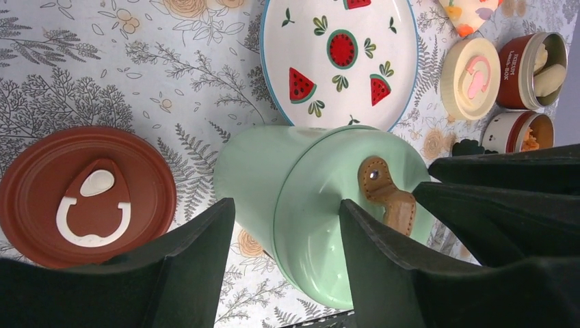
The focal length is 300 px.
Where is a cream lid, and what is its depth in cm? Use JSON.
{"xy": [472, 70], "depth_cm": 41.2}
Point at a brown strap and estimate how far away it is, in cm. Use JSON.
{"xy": [379, 189], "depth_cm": 15.2}
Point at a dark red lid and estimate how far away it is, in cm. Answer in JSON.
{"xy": [89, 197], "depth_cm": 21.7}
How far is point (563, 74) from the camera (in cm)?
45.0
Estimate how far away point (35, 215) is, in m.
0.204
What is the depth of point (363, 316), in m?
0.103
